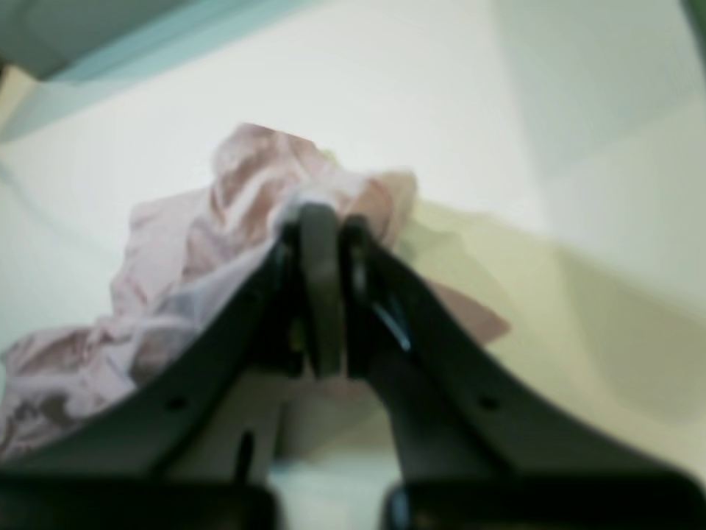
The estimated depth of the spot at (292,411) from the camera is 0.283 metres.
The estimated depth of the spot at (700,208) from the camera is 0.237 metres.
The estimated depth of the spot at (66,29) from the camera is 0.611 metres.
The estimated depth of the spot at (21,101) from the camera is 0.700 metres.
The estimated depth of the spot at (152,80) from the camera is 0.532 metres.
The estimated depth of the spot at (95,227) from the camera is 0.471 metres.
